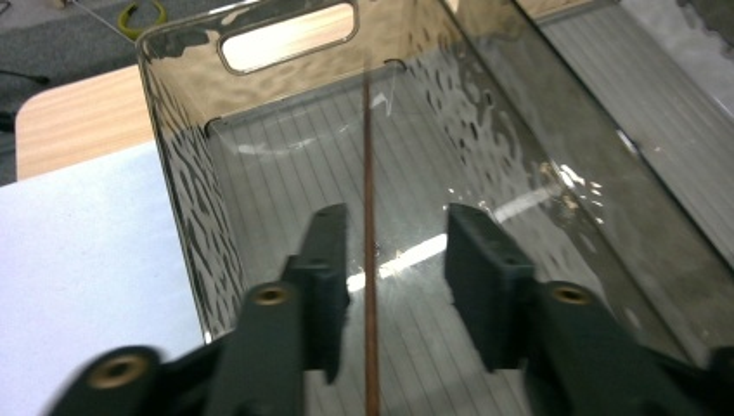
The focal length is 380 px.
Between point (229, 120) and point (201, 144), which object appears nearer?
point (201, 144)

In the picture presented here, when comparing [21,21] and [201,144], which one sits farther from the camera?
[21,21]

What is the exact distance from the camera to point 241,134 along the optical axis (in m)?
0.250

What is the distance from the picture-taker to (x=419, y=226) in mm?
222

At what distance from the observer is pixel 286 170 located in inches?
9.38

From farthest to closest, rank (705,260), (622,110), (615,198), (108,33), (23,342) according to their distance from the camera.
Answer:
(108,33), (622,110), (23,342), (615,198), (705,260)

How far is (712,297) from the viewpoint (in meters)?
0.146

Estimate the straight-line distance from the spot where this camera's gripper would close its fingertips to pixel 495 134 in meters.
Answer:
0.105

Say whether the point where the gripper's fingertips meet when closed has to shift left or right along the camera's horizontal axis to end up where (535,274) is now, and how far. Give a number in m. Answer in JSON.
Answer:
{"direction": "right", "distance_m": 0.024}

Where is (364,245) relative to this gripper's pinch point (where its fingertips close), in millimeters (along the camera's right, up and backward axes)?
(-11, -15, -102)

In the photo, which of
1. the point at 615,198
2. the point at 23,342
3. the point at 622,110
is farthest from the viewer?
the point at 622,110

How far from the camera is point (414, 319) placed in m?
0.202

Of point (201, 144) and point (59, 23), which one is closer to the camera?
point (201, 144)

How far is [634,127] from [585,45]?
7.5 centimetres

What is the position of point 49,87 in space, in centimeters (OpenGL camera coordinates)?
(-97.1, 36.8, -114.2)

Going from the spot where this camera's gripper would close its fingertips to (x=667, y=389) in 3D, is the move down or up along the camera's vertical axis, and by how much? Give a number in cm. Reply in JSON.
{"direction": "down", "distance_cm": 1.8}

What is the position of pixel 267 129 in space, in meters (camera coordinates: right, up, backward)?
(-0.066, 0.052, -0.251)

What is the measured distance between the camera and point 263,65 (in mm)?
236

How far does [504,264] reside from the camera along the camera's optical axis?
76mm

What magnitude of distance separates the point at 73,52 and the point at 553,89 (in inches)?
59.91

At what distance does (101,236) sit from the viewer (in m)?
0.226

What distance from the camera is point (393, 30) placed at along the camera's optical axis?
244 millimetres

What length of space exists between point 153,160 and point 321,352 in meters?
0.221

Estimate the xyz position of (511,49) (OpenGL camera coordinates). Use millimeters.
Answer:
(82, 88, -208)

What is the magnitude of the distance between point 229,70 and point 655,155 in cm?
27.6

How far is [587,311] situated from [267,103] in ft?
0.783

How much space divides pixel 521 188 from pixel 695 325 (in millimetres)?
91
